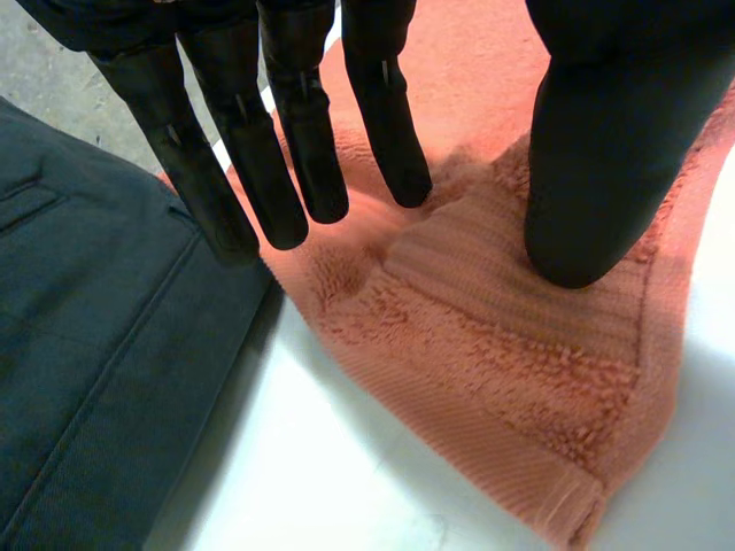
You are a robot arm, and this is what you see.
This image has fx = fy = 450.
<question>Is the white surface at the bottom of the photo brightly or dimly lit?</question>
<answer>It is brightly lit, with some areas looking almost pure white.</answer>
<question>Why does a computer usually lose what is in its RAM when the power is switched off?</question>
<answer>Ordinary RAM is volatile memory, so it needs constant power to hold its data.</answer>
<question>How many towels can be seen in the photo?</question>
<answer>One towel</answer>
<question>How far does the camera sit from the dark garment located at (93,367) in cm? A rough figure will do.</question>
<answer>About 15 cm.</answer>
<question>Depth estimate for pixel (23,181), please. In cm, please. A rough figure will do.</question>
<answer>About 18 cm.</answer>
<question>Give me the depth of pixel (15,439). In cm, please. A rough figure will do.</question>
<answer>About 14 cm.</answer>
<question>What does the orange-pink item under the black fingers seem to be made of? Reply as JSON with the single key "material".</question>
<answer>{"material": "terry cloth"}</answer>
